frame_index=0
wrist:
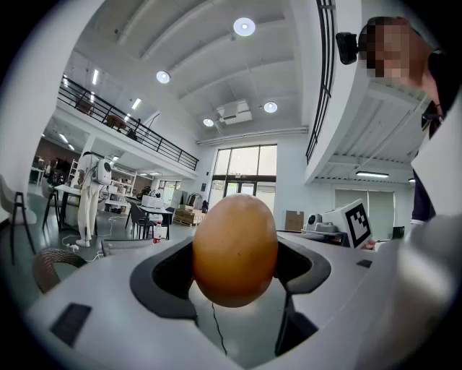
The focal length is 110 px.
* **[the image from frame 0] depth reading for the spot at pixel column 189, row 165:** 582 cm
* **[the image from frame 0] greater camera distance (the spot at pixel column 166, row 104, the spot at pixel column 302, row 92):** The spot at pixel column 166, row 104
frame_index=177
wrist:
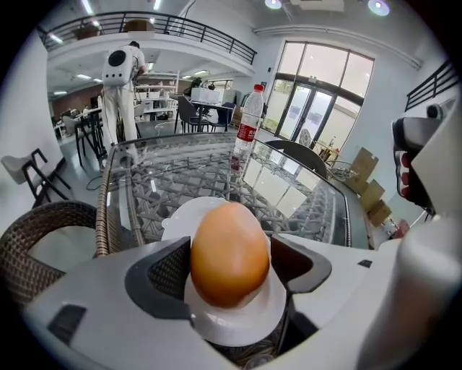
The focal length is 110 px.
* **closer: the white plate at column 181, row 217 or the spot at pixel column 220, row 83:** The white plate at column 181, row 217
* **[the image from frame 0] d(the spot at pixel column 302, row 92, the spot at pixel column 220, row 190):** 525 cm
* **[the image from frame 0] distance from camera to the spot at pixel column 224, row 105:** 397 cm
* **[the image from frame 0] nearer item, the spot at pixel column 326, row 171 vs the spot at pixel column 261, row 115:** The spot at pixel column 326, row 171
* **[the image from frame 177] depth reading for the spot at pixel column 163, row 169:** 23 cm
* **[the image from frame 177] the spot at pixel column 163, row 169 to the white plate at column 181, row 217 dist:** 15 cm
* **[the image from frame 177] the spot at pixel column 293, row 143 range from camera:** 75 cm
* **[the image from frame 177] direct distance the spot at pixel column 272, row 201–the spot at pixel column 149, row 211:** 23 cm
